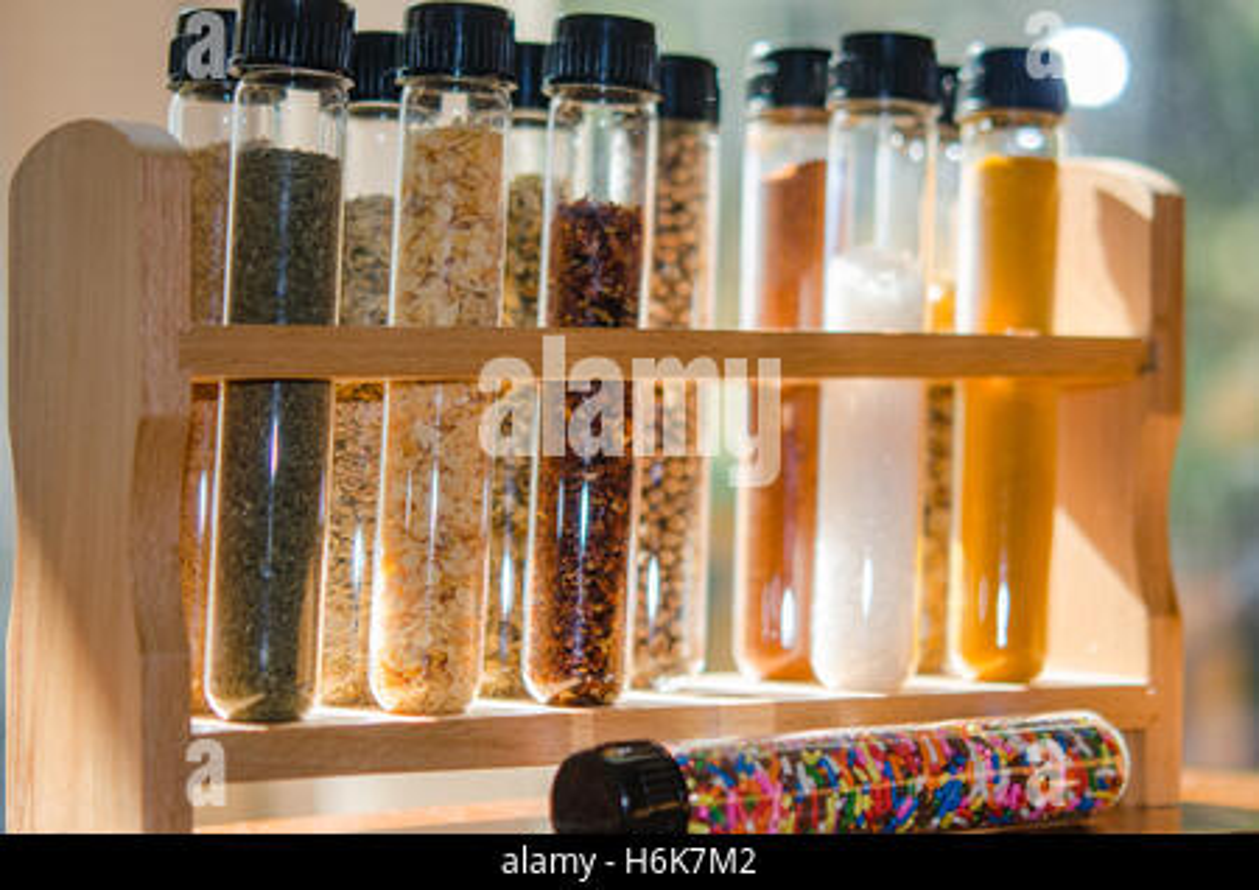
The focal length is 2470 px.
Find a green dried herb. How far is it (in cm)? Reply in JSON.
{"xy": [275, 443], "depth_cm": 50.0}
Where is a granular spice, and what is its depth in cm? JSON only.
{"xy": [440, 429], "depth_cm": 51.5}
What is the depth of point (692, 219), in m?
0.566
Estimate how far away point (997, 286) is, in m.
0.582
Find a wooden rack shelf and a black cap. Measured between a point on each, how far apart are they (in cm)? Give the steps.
Wooden rack shelf: at (650, 345), depth ≈ 51.2 cm
Black cap: at (619, 790), depth ≈ 46.7 cm
Gap across the image ≈ 8.6 cm
Depth gap = 51.2 − 46.7 = 4.5 cm
Distance = √(gap across the image² + depth gap²) = √(8.6² + 4.5²) = 9.7 cm
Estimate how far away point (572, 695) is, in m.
0.524
